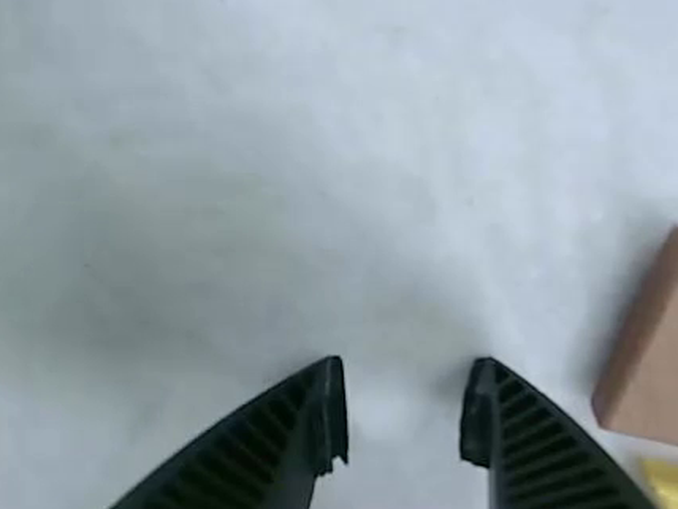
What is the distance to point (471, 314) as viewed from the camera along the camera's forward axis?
115 millimetres

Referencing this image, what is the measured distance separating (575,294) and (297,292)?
0.146 ft

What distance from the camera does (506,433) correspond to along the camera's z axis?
0.332ft

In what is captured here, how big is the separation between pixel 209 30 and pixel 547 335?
69 millimetres

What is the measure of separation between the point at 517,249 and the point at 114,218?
2.49 inches

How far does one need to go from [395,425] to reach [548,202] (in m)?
0.05

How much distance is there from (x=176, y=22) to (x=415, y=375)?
0.07 m

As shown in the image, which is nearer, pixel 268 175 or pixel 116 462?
pixel 268 175

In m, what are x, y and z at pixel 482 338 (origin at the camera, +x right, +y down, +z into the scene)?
(0.024, 0.014, 0.116)

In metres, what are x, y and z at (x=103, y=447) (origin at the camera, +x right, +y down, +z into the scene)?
(-0.044, 0.036, 0.135)

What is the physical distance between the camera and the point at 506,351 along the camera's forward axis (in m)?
0.12

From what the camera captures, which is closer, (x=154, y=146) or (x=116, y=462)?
(x=154, y=146)

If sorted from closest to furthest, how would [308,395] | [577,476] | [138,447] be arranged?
[577,476], [308,395], [138,447]

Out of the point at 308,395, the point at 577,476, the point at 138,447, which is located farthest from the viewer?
the point at 138,447

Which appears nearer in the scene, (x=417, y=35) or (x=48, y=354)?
(x=417, y=35)

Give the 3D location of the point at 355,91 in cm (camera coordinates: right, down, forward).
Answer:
(0.2, -2.3, 10.2)

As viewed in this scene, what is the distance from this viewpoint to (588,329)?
0.11 meters

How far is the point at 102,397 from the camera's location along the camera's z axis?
13.0cm

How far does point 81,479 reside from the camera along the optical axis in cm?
13.9

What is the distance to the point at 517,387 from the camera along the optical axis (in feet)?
0.36

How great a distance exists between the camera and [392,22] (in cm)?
9.8

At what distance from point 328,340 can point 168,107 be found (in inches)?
1.76

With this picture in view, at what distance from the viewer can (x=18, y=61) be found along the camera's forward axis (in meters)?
0.11
